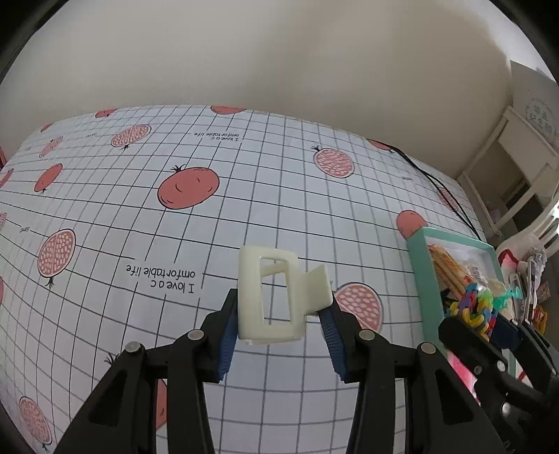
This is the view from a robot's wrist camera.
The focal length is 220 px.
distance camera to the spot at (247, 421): 0.115 m
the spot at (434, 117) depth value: 0.343 m
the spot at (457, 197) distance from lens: 0.342 m
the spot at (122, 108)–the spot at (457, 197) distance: 0.750 m
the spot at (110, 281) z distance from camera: 0.147 m
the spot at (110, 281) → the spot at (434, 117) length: 0.641 m
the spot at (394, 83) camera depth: 0.307 m
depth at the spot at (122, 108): 0.299 m
